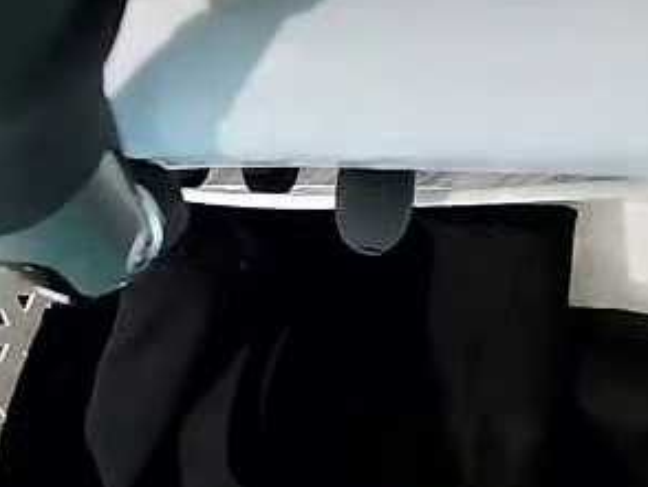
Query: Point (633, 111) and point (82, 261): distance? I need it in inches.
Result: Close to 2.6 in.
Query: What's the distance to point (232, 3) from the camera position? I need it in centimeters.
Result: Maybe 8.5 cm.
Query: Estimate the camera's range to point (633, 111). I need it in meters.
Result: Close to 0.073 m.
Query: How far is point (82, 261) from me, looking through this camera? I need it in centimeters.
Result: 8.8 cm or so.
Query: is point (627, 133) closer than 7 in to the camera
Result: Yep
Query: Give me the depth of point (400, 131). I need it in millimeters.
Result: It's roughly 83 mm from the lens.
